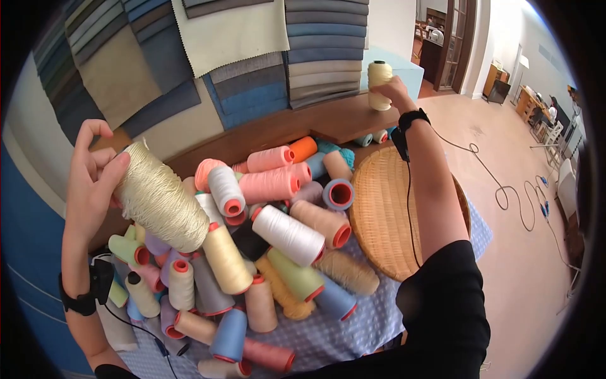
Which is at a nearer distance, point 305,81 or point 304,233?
point 304,233

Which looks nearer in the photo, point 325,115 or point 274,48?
point 274,48

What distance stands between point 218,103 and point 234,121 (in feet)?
0.247

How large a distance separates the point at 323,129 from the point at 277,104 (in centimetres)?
15.9

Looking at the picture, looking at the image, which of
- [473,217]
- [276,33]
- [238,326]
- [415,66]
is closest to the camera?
[238,326]

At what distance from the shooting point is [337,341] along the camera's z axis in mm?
267

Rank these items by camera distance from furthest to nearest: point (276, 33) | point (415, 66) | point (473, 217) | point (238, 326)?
1. point (415, 66)
2. point (473, 217)
3. point (276, 33)
4. point (238, 326)

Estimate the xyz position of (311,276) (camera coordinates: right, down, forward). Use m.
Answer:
(0.025, 0.130, 0.268)

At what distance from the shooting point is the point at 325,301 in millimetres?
298

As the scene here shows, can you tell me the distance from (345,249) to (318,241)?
0.140 metres

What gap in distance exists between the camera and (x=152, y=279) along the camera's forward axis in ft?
0.930

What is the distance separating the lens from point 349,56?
425 mm

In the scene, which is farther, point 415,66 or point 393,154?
point 415,66

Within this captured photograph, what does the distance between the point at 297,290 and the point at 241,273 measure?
0.091 metres

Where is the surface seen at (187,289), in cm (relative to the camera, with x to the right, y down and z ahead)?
(-18.3, 17.0, 26.1)

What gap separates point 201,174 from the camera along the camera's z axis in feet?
1.192

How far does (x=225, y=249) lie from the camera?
0.251 metres

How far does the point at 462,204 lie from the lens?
31.9 centimetres

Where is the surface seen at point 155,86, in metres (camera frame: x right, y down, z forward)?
(-0.296, -0.217, 0.290)

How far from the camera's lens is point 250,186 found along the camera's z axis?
0.336m

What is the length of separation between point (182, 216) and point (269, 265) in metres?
0.183

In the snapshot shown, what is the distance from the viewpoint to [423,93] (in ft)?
8.236

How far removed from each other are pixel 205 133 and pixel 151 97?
0.624 ft
